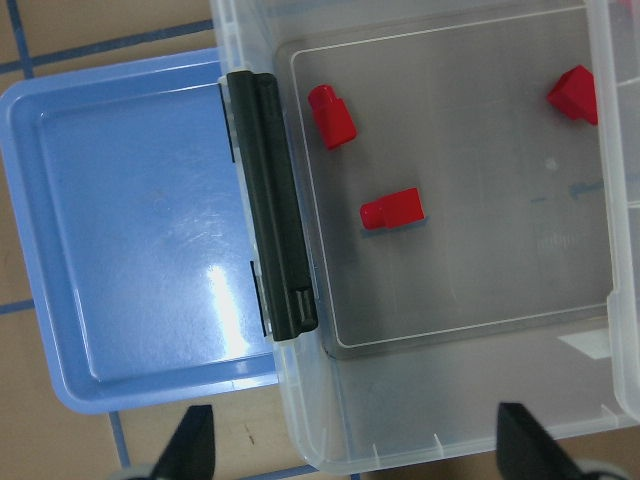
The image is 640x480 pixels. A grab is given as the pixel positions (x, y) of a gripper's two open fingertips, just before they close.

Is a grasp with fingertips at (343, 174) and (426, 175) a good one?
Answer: No

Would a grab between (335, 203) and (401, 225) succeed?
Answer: No

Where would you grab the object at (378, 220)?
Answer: [[380, 185], [394, 235]]

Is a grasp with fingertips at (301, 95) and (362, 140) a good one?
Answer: No

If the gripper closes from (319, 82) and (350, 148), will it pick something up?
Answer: Yes

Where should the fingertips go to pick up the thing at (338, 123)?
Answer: [[323, 81], [341, 155]]

